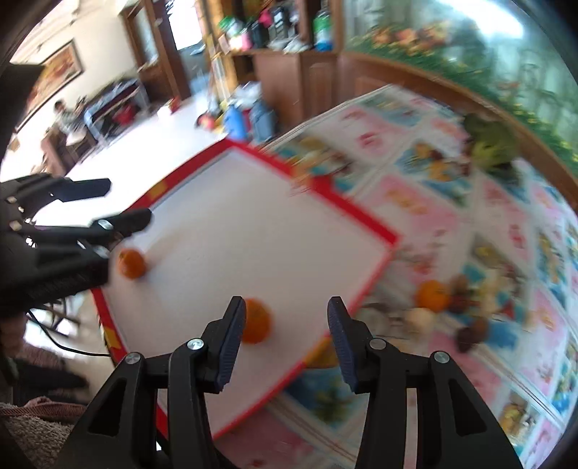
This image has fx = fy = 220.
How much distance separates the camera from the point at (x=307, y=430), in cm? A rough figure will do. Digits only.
13

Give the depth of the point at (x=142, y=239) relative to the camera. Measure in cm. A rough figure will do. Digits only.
23

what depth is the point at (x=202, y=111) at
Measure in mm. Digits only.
2231

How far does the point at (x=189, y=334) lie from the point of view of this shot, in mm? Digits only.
173

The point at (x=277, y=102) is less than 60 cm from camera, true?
No.

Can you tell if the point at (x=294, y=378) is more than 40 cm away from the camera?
No.

